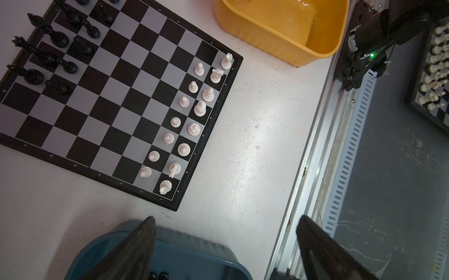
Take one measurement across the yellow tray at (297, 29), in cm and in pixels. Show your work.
Actual size ≈ 20.4 cm
Opposite edges: (231, 33), (343, 33)
Size in pixels = 343 - 231 = 112 px
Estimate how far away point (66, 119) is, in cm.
22.6
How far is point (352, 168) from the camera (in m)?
0.36
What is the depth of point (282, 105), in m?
0.33
